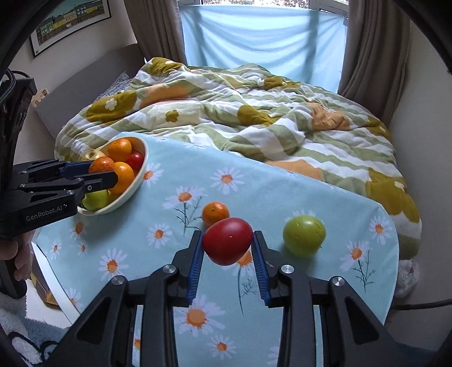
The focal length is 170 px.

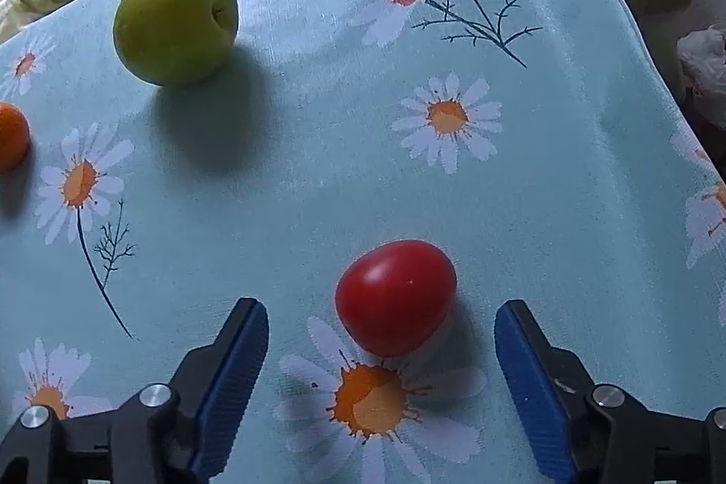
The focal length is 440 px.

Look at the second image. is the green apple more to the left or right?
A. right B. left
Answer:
B
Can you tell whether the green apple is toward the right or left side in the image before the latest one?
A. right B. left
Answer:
A
